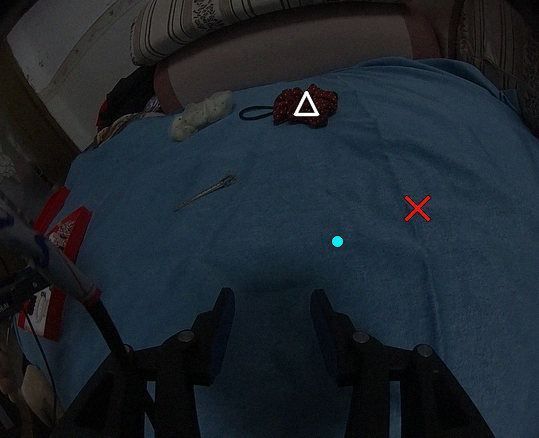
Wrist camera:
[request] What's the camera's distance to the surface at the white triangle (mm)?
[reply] Somewhere near 258 mm.
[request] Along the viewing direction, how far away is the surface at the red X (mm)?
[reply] 149 mm or so.
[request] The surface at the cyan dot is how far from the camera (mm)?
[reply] I'd say 159 mm.
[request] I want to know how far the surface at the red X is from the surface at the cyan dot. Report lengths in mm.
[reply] They're about 73 mm apart.
